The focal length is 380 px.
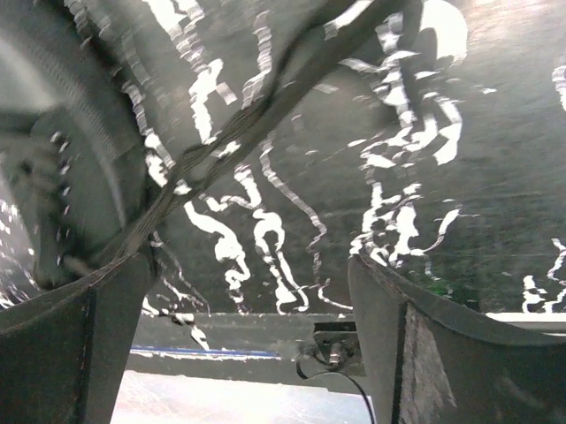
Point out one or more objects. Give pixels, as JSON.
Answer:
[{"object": "lace", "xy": [244, 124]}]

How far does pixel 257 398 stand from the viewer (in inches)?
17.91

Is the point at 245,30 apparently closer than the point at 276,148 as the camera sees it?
Yes

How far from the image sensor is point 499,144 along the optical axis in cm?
18.8

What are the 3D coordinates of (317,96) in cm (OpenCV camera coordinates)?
(1.7, -5.8, 19.3)

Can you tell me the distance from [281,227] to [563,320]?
193 mm

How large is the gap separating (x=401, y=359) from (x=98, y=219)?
207 mm

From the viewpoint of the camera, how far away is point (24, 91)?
0.583ft

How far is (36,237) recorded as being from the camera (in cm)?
23.2

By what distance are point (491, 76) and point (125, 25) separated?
175 mm

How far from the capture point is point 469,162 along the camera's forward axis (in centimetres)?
19.8

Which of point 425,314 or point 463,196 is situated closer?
point 425,314

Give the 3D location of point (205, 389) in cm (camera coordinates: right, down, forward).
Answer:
(-9.8, 22.6, 47.8)

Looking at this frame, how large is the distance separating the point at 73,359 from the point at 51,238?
175 mm

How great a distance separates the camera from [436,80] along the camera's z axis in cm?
17.6

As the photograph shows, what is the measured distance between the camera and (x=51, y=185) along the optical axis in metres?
0.213

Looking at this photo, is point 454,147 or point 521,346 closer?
point 521,346

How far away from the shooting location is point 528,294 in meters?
0.247
